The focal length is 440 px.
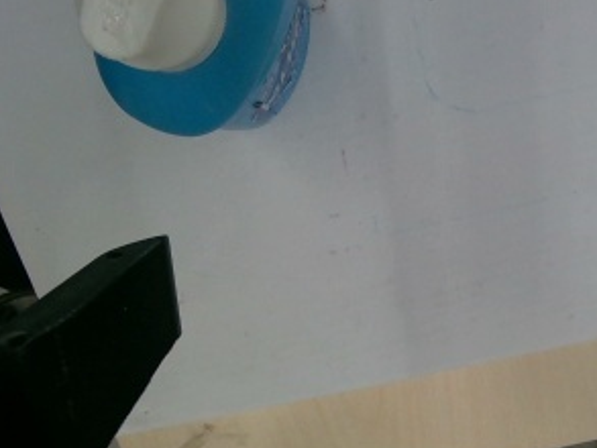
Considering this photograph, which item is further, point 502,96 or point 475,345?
point 475,345

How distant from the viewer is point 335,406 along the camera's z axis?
37.0 cm

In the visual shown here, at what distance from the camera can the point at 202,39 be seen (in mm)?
111

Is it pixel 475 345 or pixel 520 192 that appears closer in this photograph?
pixel 520 192

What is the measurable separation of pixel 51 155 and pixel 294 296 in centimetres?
18.8

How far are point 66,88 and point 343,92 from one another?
0.178 meters

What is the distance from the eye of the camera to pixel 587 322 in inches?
12.77

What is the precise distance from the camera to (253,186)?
0.310 m

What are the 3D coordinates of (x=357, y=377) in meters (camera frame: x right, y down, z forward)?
(0.047, 0.121, 0.345)

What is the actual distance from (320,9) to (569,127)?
186 millimetres

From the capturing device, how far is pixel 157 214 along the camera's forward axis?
0.319m

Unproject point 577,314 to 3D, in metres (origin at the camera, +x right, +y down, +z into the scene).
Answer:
(0.218, 0.071, 0.323)

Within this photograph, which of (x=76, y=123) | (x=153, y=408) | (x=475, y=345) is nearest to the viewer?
(x=76, y=123)

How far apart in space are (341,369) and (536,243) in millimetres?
177

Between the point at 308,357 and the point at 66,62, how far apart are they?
10.24 inches

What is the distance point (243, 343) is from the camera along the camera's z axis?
341mm

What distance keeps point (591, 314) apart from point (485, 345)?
87 mm

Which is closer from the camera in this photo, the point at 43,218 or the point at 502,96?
the point at 502,96

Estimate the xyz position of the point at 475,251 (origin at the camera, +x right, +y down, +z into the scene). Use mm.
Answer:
(131, 20, 313)

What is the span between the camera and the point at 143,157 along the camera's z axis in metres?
0.310

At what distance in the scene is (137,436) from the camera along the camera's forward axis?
37.9cm

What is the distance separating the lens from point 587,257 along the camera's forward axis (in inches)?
12.22

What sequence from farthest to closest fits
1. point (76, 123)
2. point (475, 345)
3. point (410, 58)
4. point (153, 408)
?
point (153, 408)
point (475, 345)
point (76, 123)
point (410, 58)
